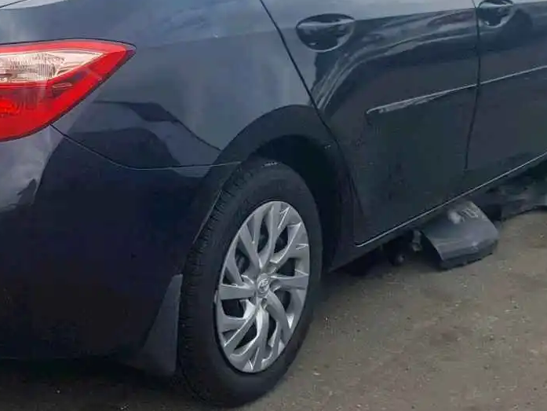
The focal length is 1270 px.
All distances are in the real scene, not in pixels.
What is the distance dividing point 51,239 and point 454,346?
5.59 ft

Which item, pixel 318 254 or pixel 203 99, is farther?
pixel 318 254

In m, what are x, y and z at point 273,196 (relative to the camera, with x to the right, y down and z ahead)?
(0.00, -0.02, 3.59)

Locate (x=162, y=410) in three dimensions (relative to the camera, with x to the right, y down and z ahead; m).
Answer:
(-0.32, 0.58, 3.63)

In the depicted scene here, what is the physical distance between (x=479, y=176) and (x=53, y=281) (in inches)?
86.5

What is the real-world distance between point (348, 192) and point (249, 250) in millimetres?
510

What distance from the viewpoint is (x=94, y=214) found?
305cm

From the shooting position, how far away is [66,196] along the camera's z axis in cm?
298

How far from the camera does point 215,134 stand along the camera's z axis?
10.8 feet

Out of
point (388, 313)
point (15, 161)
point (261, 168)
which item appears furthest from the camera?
point (388, 313)

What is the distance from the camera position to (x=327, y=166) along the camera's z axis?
3836mm

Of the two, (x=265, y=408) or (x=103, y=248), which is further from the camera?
(x=265, y=408)

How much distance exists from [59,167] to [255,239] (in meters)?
0.79

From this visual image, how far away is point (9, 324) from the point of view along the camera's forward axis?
3044 millimetres

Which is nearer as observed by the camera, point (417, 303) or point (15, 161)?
point (15, 161)

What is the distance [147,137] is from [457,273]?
2.08 m

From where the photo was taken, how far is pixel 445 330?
4348 mm

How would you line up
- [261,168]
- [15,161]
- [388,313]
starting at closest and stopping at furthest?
[15,161] → [261,168] → [388,313]

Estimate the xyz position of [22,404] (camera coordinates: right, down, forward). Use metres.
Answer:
(-0.72, 0.57, 3.61)

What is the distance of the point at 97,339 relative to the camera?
3.21 meters

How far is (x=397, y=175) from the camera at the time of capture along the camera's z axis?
420 cm

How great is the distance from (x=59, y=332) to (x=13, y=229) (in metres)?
0.33

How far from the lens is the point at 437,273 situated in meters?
4.88
